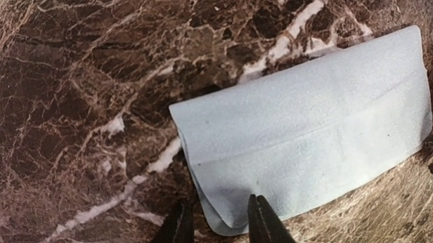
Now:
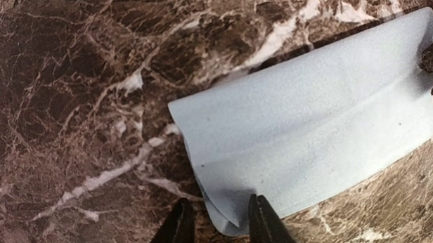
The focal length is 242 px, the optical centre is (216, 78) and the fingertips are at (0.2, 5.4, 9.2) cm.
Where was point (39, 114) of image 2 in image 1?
[31, 153]
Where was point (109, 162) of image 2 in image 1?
[97, 198]
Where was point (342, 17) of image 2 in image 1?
[312, 53]
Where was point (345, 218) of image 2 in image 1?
[328, 242]
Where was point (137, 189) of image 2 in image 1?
[125, 222]
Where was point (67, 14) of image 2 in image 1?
[52, 60]
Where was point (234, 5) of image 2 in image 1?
[205, 50]
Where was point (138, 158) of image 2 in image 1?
[124, 194]
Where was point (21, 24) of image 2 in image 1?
[10, 67]
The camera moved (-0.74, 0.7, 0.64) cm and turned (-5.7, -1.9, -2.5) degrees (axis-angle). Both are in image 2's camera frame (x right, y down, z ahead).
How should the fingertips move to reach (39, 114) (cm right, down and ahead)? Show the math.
Same point in image 1: (31, 153)
Lens distortion: too large to triangulate
Estimated depth ≈ 9.2 cm
Right of the camera ≈ -8.3 cm
Down from the camera ≈ 1.7 cm
From the fingertips = (right, down, depth) - fingertips = (-8.3, 1.7, 9.2) - (0.2, 5.4, 9.2) = (-8.5, -3.7, 0.0) cm
Between the fingers? no
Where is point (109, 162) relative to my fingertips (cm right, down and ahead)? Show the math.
Same point in image 1: (97, 198)
Lens distortion: too large to triangulate
Estimated depth ≈ 9.3 cm
Right of the camera ≈ -4.6 cm
Down from the camera ≈ 3.6 cm
From the fingertips = (right, down, depth) - fingertips = (-4.6, 3.6, 9.3) - (0.2, 5.4, 9.2) = (-4.8, -1.8, 0.1) cm
Between the fingers? maybe
